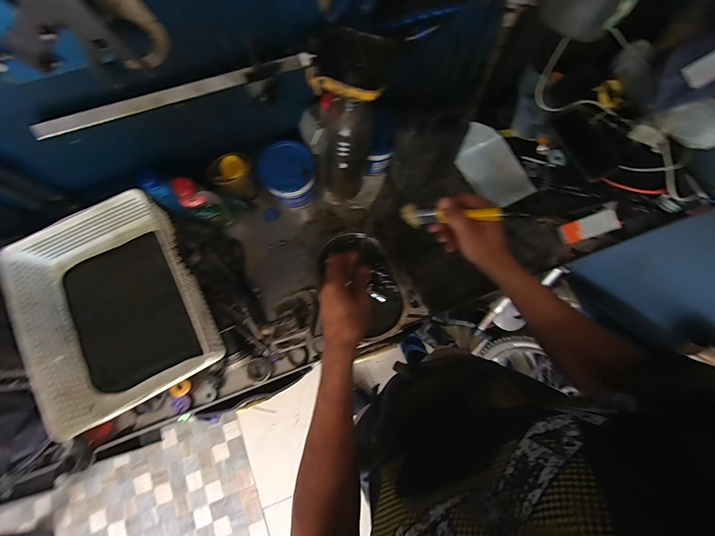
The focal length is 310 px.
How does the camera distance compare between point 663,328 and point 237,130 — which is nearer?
point 237,130

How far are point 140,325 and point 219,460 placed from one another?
1059 mm

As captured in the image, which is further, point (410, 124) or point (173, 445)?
point (173, 445)

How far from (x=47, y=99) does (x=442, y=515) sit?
61.6 cm

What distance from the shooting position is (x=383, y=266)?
61.8cm

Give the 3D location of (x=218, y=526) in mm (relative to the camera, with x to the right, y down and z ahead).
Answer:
(-552, 1031, 1234)

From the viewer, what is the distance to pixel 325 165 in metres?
0.58

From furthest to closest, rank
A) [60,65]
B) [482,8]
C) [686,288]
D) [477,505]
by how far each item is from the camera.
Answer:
[686,288] → [482,8] → [60,65] → [477,505]

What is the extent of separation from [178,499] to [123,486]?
0.770 feet

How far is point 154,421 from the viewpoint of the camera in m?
0.56

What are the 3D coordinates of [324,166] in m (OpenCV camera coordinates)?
(-0.063, -0.194, 0.591)

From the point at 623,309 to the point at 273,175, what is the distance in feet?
3.65

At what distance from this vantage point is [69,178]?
1.668ft

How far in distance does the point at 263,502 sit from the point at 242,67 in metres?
1.52

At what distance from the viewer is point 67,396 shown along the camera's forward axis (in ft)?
1.61

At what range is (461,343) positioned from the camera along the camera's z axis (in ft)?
4.41

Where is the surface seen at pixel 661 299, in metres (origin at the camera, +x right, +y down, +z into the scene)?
(0.800, 0.082, 0.816)

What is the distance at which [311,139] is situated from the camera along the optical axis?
0.55 meters

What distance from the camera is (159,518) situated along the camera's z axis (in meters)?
1.24

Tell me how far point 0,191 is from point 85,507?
1.41 metres

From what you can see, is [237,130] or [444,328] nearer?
[237,130]

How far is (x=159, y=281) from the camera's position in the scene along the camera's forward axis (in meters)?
0.55

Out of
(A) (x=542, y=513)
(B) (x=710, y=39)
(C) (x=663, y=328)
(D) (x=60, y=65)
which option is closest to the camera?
(A) (x=542, y=513)
